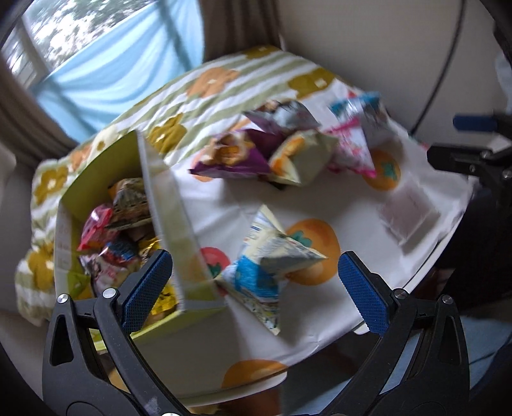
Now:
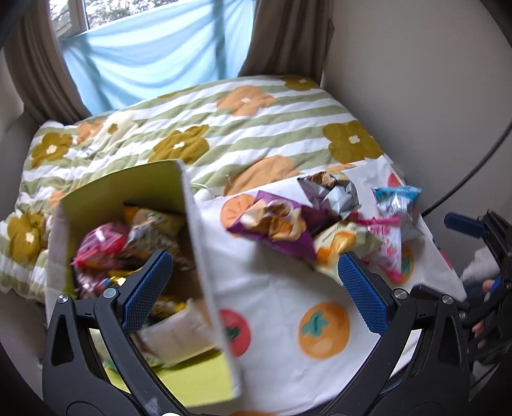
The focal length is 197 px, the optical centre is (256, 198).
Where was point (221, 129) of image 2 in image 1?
[194, 112]
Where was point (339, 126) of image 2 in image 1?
[303, 76]
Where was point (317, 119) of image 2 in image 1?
[281, 76]
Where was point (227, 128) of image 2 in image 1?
[199, 109]
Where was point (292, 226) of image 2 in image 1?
[240, 146]
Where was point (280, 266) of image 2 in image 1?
[248, 195]
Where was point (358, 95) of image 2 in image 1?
[318, 45]
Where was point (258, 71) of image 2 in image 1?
[219, 53]
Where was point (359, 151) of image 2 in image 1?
hidden
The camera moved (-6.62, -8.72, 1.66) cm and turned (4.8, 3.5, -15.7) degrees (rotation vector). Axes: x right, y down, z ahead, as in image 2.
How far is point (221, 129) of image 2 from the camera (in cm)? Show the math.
In image 1: (194, 112)
Lens distortion: too large to triangulate
Estimated depth ~ 75.8 cm
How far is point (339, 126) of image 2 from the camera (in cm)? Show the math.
In image 1: (303, 76)
Lens distortion: too large to triangulate
Estimated depth ~ 76.6 cm
